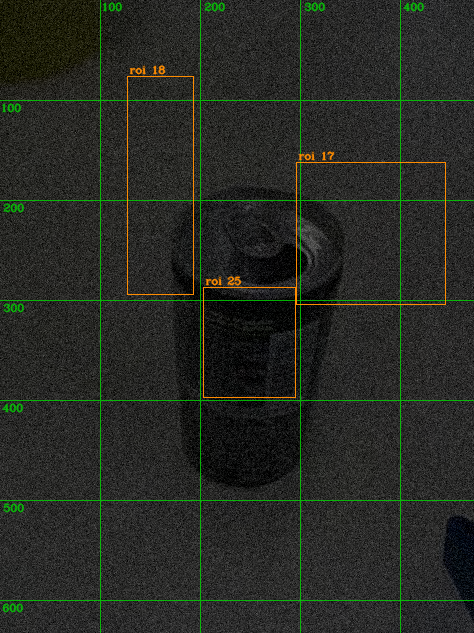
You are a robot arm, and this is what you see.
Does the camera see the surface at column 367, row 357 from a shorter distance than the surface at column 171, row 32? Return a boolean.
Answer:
true
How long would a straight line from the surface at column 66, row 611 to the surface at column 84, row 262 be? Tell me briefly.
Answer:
Around 19.0 cm.
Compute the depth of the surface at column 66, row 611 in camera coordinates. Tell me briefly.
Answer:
20.9 cm.
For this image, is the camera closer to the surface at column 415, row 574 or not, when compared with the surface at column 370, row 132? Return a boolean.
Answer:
true
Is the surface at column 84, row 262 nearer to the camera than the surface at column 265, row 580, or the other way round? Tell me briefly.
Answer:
The surface at column 265, row 580 is nearer.
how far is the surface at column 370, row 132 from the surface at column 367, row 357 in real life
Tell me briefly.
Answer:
I get 21.4 cm.
